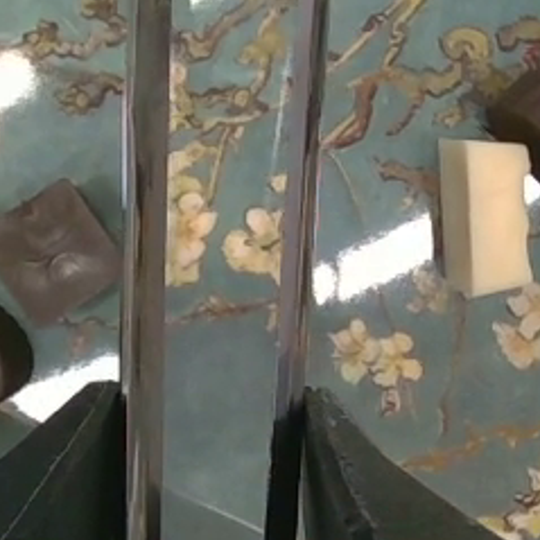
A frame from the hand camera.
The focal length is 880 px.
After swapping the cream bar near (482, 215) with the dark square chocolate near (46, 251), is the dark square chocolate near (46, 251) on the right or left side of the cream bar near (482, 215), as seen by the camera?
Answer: right
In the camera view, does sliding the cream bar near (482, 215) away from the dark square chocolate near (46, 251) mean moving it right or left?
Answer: right
